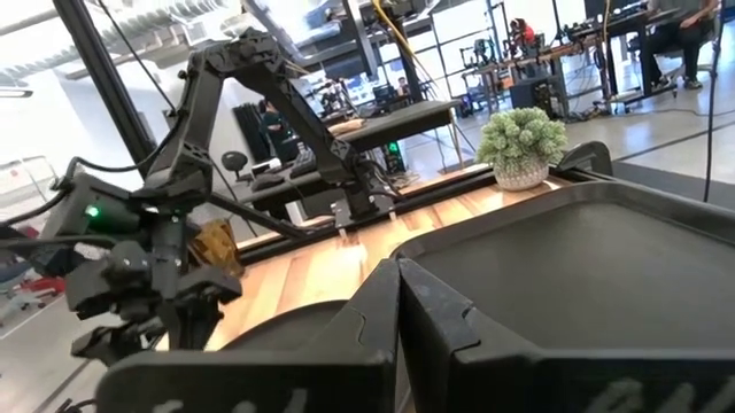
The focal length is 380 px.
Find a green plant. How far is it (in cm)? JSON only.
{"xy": [524, 138], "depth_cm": 62.7}
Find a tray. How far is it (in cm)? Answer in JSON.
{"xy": [593, 265], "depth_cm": 41.1}
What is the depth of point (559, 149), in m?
0.627
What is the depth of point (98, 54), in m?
0.655
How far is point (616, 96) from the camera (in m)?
4.197
